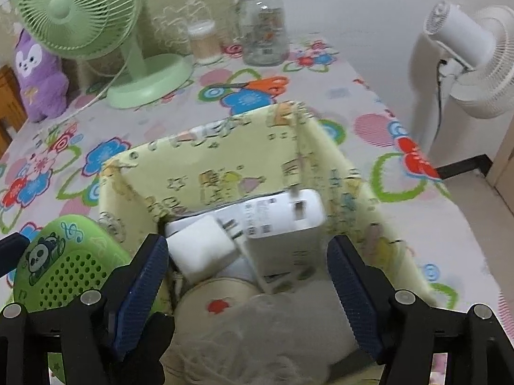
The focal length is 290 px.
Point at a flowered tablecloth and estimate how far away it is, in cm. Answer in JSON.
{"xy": [360, 106], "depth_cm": 35.3}
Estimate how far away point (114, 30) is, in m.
0.341
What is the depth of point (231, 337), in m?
0.133
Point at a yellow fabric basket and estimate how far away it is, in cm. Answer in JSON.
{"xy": [348, 168], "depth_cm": 15.7}
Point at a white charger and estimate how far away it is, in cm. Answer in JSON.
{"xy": [287, 243], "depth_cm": 16.0}
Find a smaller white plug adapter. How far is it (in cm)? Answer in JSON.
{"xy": [202, 248], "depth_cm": 20.7}
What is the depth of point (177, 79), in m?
0.472
